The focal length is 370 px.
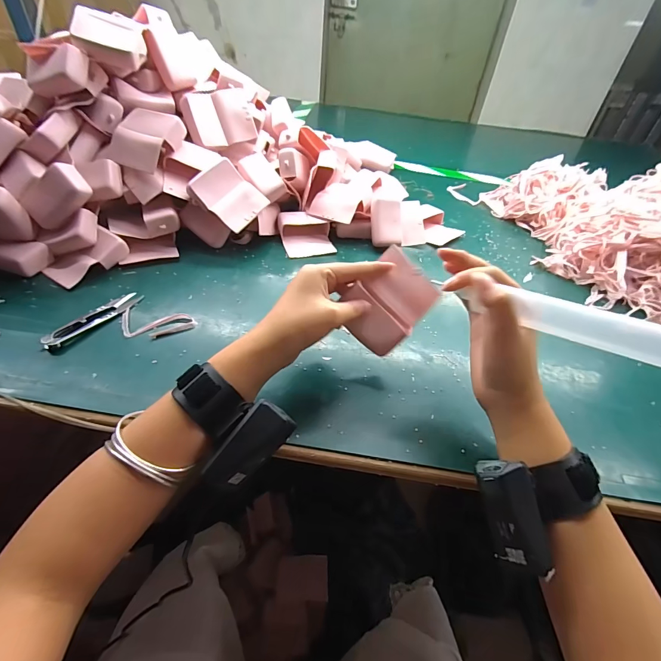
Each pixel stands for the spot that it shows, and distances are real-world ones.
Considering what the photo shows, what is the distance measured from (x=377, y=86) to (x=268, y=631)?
1949 mm

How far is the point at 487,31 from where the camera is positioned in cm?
146.8

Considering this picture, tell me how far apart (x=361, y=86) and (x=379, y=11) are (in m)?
0.263

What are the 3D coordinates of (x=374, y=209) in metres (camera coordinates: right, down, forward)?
(0.063, -0.175, 0.527)

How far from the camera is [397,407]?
1.122 ft

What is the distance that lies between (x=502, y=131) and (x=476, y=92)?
0.203 metres

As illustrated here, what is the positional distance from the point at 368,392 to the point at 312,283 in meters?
0.121

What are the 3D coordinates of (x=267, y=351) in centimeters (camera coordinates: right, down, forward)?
(-4.9, 1.6, 28.6)

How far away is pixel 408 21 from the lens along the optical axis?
1.496 meters

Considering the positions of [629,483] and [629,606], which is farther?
[629,483]

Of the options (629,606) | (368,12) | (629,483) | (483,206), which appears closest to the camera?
(629,606)

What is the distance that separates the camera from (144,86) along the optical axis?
1.571ft

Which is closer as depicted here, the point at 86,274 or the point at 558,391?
the point at 558,391

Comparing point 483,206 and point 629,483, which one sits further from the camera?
point 483,206

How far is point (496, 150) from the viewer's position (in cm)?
167.0

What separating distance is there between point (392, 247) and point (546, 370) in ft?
0.701

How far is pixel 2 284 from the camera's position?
15.77 inches

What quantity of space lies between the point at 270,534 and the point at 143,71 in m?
0.743

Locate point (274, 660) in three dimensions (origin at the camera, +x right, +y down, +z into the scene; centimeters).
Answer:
(-8.4, 49.6, 55.0)

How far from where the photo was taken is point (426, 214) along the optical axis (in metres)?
0.572

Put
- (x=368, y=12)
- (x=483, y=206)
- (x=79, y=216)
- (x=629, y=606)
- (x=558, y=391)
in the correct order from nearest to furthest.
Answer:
(x=629, y=606) → (x=558, y=391) → (x=79, y=216) → (x=483, y=206) → (x=368, y=12)

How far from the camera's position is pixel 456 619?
0.721 metres

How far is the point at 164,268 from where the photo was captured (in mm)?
460
